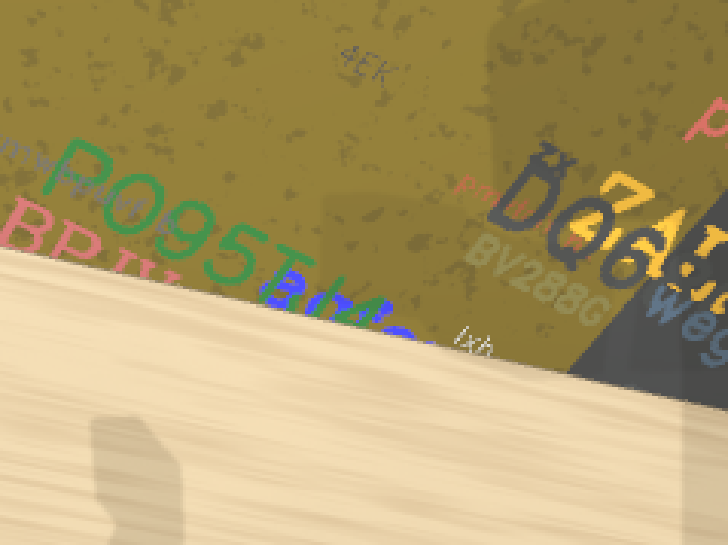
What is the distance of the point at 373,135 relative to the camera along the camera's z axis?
259 millimetres

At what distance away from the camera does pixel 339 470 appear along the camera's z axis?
0.972ft

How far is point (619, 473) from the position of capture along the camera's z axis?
0.310 m

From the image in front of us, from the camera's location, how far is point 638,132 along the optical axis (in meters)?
0.269

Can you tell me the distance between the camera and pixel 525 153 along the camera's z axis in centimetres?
26.7
